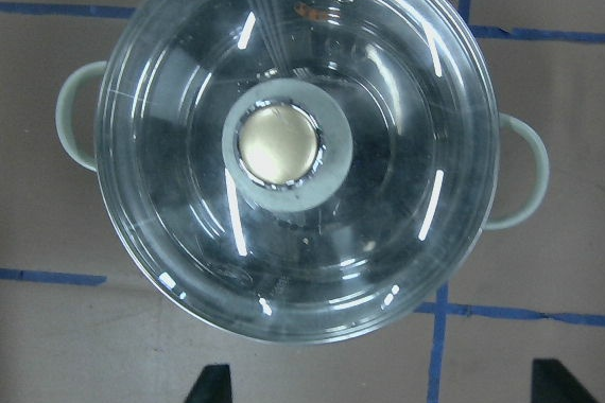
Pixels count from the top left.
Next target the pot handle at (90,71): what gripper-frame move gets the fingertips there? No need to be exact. Left by 17 cm, up by 12 cm, forward by 16 cm.
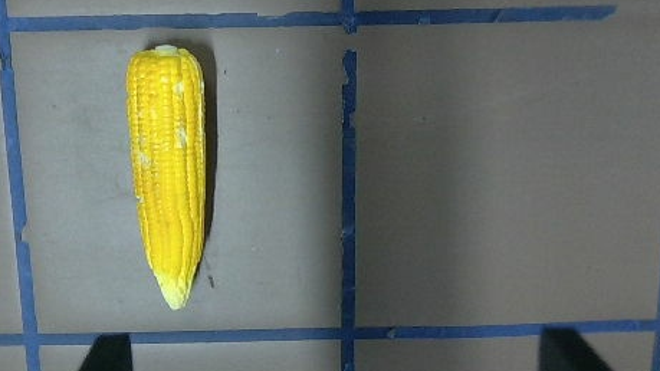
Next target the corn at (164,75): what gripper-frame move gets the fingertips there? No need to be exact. Left by 9 cm, up by 5 cm, forward by 26 cm.
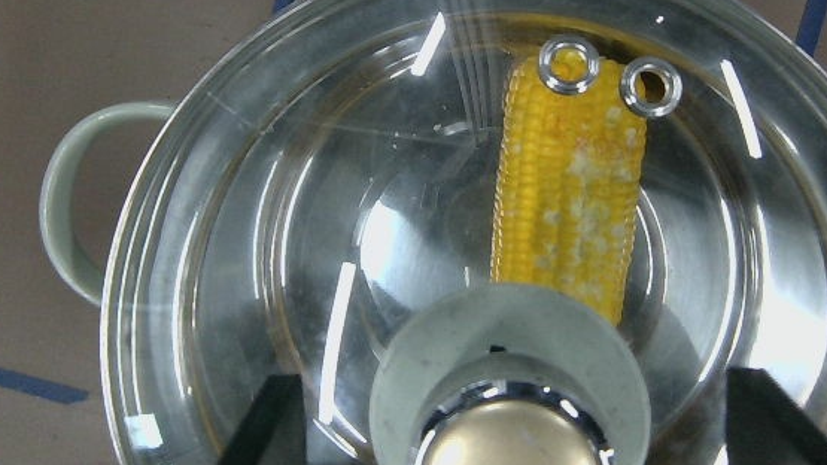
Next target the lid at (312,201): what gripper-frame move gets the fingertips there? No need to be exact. Left by 7 cm, up by 2 cm, forward by 13 cm.
